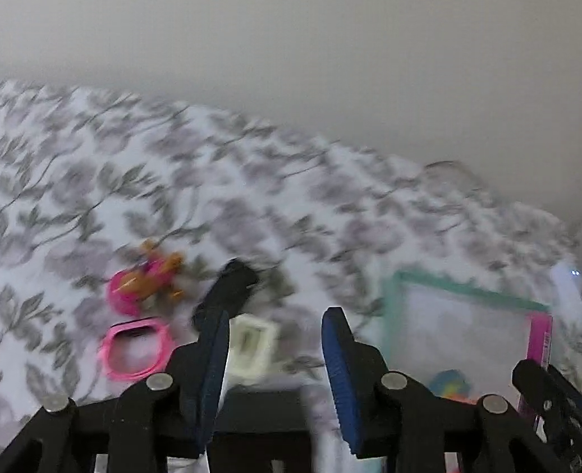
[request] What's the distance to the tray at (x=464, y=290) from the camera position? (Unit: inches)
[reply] 13.3 in.
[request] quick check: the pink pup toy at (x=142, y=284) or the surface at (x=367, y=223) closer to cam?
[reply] The pink pup toy at (x=142, y=284).
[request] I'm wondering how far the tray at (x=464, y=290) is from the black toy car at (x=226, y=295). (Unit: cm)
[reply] 24.9 cm.
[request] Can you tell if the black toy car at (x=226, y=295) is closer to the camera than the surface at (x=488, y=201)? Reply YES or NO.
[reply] YES.
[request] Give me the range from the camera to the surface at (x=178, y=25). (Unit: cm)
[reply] 41.1 cm.
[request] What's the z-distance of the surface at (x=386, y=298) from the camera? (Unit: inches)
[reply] 13.1 in.
